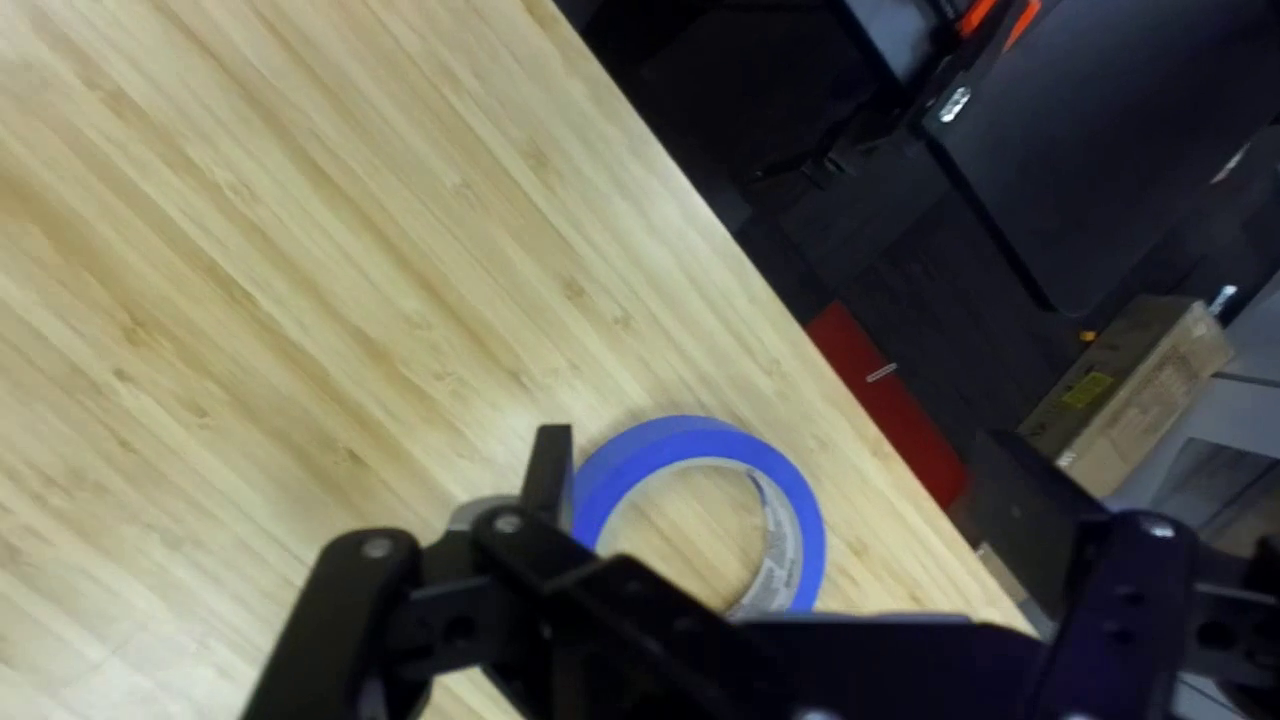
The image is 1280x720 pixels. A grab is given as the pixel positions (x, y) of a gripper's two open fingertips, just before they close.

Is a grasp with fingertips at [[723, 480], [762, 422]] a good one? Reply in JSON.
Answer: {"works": true}

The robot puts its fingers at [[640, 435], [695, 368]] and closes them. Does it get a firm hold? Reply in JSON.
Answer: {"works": false, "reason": "finger_hits_object"}

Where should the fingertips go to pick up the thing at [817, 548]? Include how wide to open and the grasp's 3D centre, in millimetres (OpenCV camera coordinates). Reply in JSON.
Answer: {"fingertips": [[718, 490], [768, 413]], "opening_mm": 36, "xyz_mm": [41, 35, 290]}

